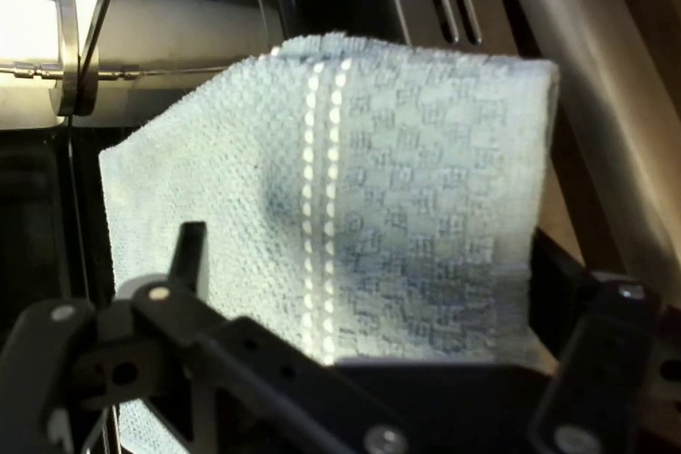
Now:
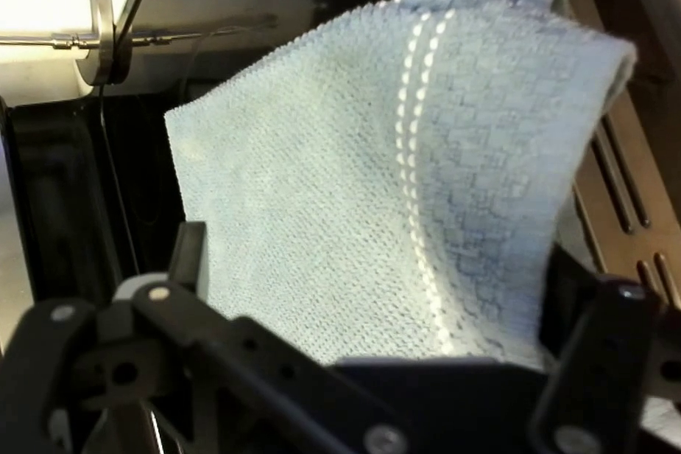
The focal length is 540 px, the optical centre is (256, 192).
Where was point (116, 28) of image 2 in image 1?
[80, 60]
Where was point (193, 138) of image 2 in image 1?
[118, 183]
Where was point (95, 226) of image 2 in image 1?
[51, 260]
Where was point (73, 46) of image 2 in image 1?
[36, 75]
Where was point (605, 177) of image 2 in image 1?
hidden
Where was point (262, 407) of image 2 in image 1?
on the gripper
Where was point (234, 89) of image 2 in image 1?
[143, 136]
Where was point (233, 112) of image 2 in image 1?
[146, 159]
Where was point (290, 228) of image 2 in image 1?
hidden
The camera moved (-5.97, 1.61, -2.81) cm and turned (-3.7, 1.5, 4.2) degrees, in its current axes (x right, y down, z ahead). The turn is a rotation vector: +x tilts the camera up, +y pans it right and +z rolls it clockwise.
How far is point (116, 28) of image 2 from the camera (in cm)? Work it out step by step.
Same point in image 1: (80, 60)
Lens distortion: small
With the camera's turn undone = (80, 60) rotated by (3.7, -1.5, -4.2) degrees = (50, 35)
Parallax in x = 50 - 116 = -66 px
Pixels from centre = 50 - 256 = -206 px
Depth = (focal length * move right - pixels from centre * move ahead) / parallax = (540 * (-5.97) - (-206) * (-2.81)) / (-66) = (-3223.8 - 578.86) / (-66) = -3802.66 / (-66) = 57.6 cm
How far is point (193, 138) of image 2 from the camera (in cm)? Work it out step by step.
Same point in image 1: (118, 183)
Lens distortion: small
With the camera's turn undone = (118, 183) rotated by (3.7, -1.5, -4.2) degrees = (101, 159)
Parallax in x = 101 - 193 = -92 px
Pixels from centre = 101 - 256 = -155 px
Depth = (focal length * move right - pixels from centre * move ahead) / parallax = (540 * (-5.97) - (-155) * (-2.81)) / (-92) = (-3223.8 - 435.55) / (-92) = -3659.35 / (-92) = 39.8 cm
